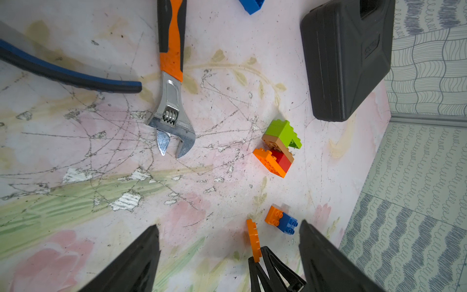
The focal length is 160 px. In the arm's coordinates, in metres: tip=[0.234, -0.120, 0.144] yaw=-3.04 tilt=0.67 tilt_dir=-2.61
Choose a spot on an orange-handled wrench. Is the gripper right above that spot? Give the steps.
Orange-handled wrench: pixel (173, 72)
Spot straight below the gripper: (167, 167)
Error right in the picture ≈ 0.010 m
Error up in the picture ≈ 0.100 m
Picture right, in the arm's axes = (cos(yaw), sin(yaw)) = (cos(-3.04), sin(-3.04)) = (-0.995, -0.101)
Picture up, in the arm's axes = (-sin(yaw), cos(yaw)) = (0.101, -0.995)
Move = error right × picture right + error up × picture up = 0.010 × (-0.995, -0.101) + 0.100 × (0.101, -0.995) = (0.000, -0.101) m
Target = tip + move = (0.234, -0.120) + (0.000, -0.101) = (0.234, -0.221) m
Distance to move = √(0.000² + (-0.101)²) = 0.101 m
Lined up (within 0.02 m)? 0.101 ≥ 0.02, so no
